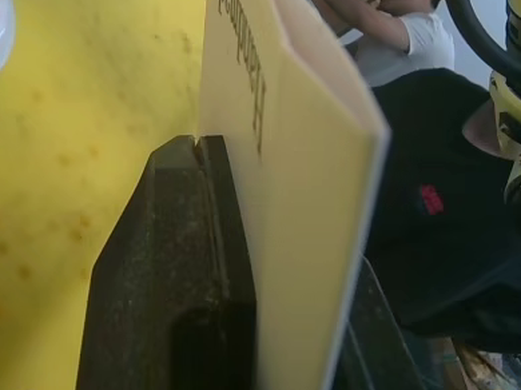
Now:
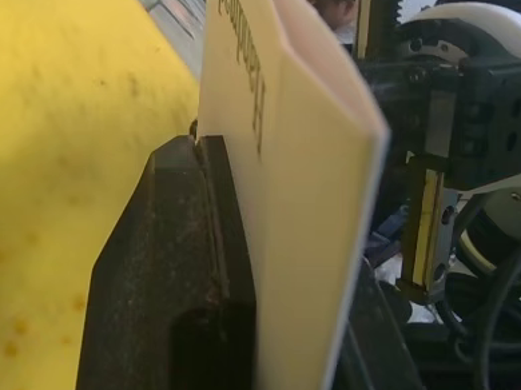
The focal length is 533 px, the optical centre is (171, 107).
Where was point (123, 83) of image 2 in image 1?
[176, 40]
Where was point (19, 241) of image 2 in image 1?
[83, 152]
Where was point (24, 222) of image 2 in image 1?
[88, 138]
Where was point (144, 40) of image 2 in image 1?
[197, 9]
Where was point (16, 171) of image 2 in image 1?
[80, 96]
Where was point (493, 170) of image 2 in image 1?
moved
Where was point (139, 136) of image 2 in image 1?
[191, 88]
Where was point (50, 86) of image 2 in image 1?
[110, 32]
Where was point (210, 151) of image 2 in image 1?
on the gripper
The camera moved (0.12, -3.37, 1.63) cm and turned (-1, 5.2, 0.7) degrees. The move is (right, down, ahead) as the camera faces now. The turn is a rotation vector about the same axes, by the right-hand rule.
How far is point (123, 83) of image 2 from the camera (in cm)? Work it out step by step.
Same point in image 1: (176, 40)
Lens distortion: small
With the camera's turn undone = (176, 40) rotated by (1, -5.2, -0.7) degrees = (127, 31)
Parallax in y = 31 − 83 = -52 px
Pixels from centre = 31 − 107 = -76 px
Depth = (focal length × move down − pixels from centre × move ahead) ÷ parallax = (533 × (-3.37) − (-76) × 1.63) ÷ (-52) = (-1796.21 − (-123.88)) ÷ (-52) = -1672.33 ÷ (-52) = 32.2 cm
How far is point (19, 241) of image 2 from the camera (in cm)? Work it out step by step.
Same point in image 1: (83, 152)
Lens distortion: small
With the camera's turn undone = (83, 152) rotated by (1, -5.2, -0.7) degrees = (33, 145)
Parallax in y = 145 − 241 = -96 px
Pixels from centre = 145 − 107 = 38 px
Depth = (focal length × move down − pixels from centre × move ahead) ÷ parallax = (533 × (-3.37) − 38 × 1.63) ÷ (-96) = (-1796.21 − 61.94) ÷ (-96) = -1858.15 ÷ (-96) = 19.4 cm
